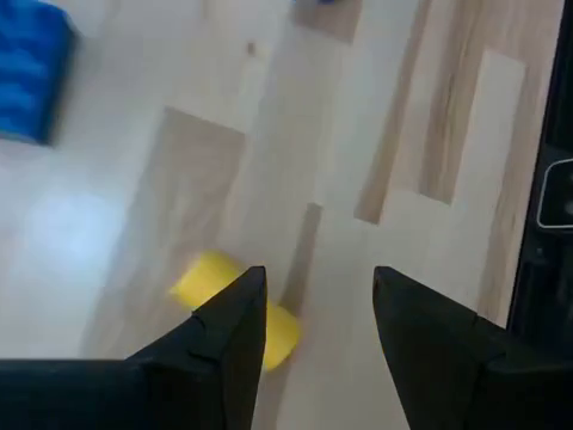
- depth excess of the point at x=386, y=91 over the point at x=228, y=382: 18 centimetres
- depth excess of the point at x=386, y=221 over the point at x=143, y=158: 3 centimetres
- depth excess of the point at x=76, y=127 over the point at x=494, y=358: 14 centimetres
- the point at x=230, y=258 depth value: 21 centimetres
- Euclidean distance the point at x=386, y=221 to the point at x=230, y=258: 9 centimetres
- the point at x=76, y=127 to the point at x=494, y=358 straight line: 20 centimetres
